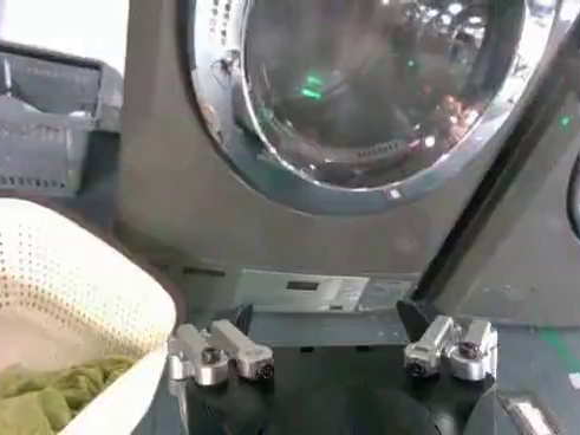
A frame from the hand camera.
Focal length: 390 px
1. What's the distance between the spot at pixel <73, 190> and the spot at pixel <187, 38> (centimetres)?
59 centimetres
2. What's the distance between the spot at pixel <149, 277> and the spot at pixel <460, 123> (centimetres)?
58 centimetres
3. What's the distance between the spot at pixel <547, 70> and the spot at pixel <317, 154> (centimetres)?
45 centimetres
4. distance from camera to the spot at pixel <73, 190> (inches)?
37 inches
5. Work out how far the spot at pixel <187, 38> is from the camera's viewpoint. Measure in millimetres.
505 millimetres
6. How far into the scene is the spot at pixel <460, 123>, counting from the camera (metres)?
0.69 metres
